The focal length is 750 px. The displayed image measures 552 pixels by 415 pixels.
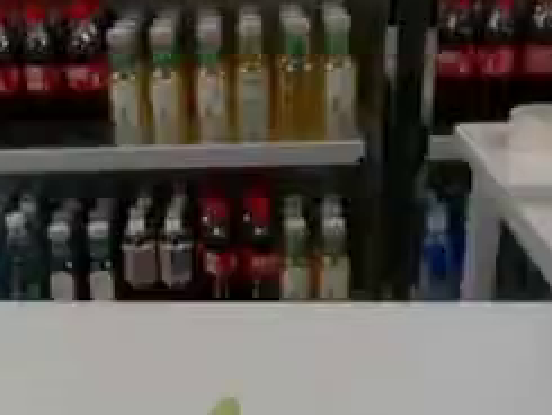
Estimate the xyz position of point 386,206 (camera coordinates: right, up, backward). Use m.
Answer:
(0.174, -0.001, -1.228)

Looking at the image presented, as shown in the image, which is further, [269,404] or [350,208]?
[350,208]

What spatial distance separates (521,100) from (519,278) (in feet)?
0.974

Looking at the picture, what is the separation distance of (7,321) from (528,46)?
98.8cm

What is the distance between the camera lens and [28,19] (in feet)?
4.124

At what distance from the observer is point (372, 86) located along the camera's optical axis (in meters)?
1.216

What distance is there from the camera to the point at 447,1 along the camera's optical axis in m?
1.250

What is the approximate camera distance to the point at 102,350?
1.739 ft

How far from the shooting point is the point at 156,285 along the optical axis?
135.3 cm

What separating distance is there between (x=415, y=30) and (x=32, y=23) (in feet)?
2.024

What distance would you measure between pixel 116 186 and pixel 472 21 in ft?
2.371

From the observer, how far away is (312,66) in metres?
1.262

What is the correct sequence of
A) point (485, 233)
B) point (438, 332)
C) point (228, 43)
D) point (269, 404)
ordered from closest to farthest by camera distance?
point (269, 404)
point (438, 332)
point (485, 233)
point (228, 43)

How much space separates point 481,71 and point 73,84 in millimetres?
668

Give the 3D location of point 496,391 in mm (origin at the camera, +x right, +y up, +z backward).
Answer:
(141, -119, -482)

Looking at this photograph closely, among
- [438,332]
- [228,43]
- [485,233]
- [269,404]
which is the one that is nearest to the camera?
[269,404]

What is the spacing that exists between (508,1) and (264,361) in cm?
94.1

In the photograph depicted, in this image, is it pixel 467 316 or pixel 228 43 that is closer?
pixel 467 316

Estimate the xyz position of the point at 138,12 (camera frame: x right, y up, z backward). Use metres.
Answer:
(-0.247, 0.341, -1.358)

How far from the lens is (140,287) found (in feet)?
4.417

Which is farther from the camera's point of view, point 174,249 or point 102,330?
point 174,249

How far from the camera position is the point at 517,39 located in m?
1.271

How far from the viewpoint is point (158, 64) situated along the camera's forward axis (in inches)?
49.69
